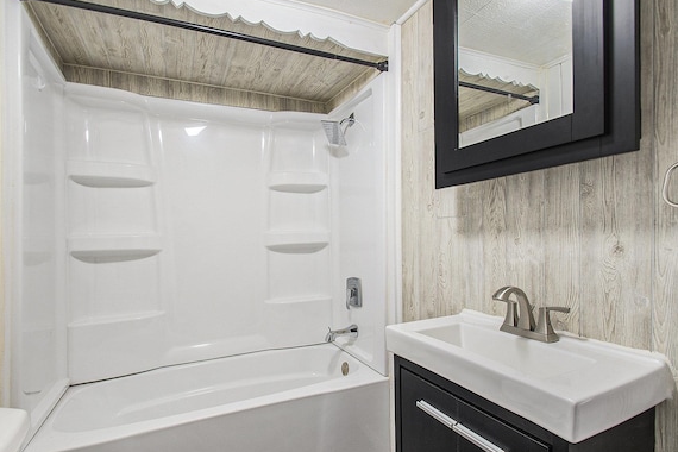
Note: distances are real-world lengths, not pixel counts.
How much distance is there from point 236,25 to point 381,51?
2.43ft

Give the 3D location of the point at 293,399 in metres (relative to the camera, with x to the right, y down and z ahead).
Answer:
(-0.21, 0.78, 1.66)

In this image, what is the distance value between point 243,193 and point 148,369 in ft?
3.98

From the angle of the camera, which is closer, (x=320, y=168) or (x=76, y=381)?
(x=76, y=381)

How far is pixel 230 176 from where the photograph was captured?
95.9 inches

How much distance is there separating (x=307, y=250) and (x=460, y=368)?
1728 millimetres

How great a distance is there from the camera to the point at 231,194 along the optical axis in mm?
2434

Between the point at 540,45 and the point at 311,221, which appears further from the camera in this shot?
the point at 311,221

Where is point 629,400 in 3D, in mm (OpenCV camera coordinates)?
(646, 387, 837)

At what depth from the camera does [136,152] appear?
2183 mm

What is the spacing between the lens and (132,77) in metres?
2.21

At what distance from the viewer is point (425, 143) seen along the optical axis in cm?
176

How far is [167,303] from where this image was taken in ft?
7.34

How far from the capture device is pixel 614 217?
1.04m

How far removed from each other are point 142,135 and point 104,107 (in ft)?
0.78

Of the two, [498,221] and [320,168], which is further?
[320,168]

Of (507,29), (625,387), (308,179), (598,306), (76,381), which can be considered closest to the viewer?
(625,387)

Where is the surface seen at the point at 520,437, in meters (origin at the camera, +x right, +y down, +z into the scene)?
(0.42, 0.49, 0.87)

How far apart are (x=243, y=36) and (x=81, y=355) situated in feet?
6.12

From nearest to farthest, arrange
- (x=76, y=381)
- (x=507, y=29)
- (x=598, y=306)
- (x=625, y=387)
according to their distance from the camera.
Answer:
(x=625, y=387) → (x=598, y=306) → (x=507, y=29) → (x=76, y=381)

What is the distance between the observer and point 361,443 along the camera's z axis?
182 cm

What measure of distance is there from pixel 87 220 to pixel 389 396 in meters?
1.91

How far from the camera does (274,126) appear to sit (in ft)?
8.31
